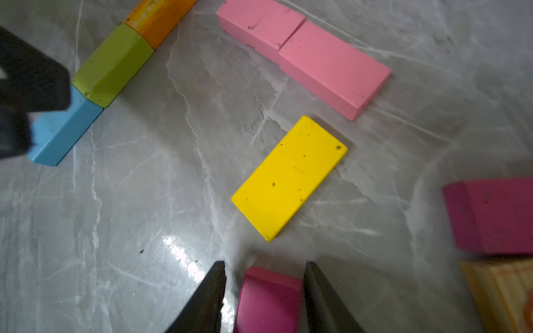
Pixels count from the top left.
Question: Along the gripper's pointing direction, would the yellow block seen at (288, 178) lie beyond a 1.1 cm advance?
1: No
2: Yes
Answer: 2: Yes

Question: Tell me whether the yellow block seen at (288, 178) is above or below the gripper axis in the wrist view, and how far.
1: 3.9 cm up
2: 3.9 cm down
Answer: 1: 3.9 cm up

Question: What's the planar correction from the current tool axis to the magenta block seen at (270, 300)?
Answer: 0.2 cm right and 0.1 cm down

Question: Lateral offset direction of the yellow block seen at (288, 178) relative to the TCP: left or right?
1: left
2: right
Answer: 2: right

Question: Give the depth of the magenta block seen at (270, 300) relative to the camera.
1: 8.5 cm
2: 17.4 cm
Answer: 1: 8.5 cm

